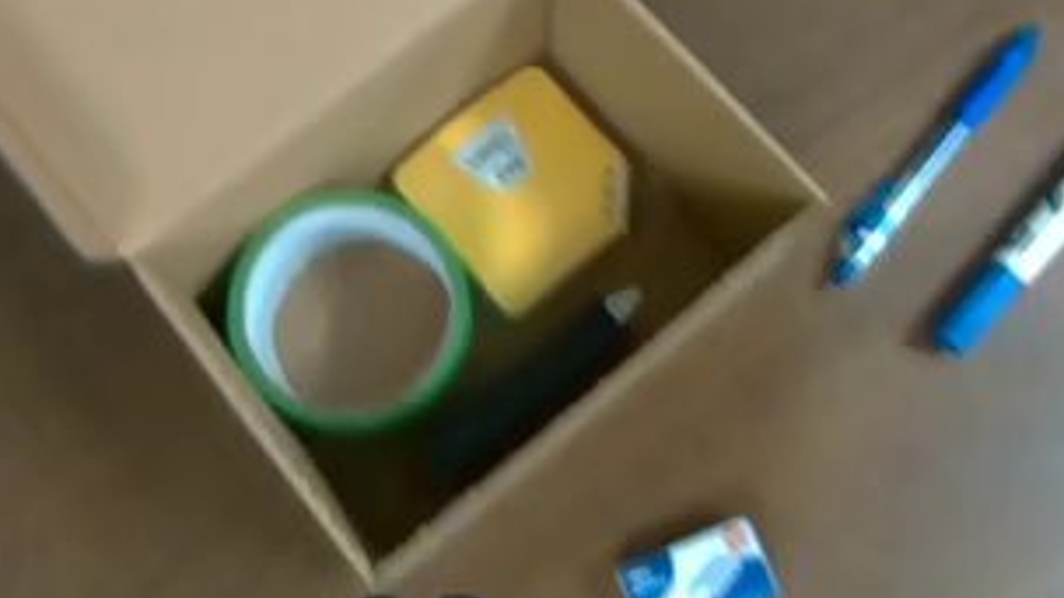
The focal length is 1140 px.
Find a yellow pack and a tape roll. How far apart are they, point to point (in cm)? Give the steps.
Yellow pack: at (512, 180), depth ~ 46.3 cm
Tape roll: at (341, 218), depth ~ 43.7 cm
Offset in the image plane ~ 7.0 cm
Depth offset = 46.3 - 43.7 = 2.6 cm
Total distance = sqrt(offset in the image plane**2 + depth offset**2) = sqrt(7.0**2 + 2.6**2) = 7.5 cm
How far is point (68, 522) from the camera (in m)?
0.457
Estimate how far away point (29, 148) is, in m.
0.374
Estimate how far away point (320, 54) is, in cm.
39.5
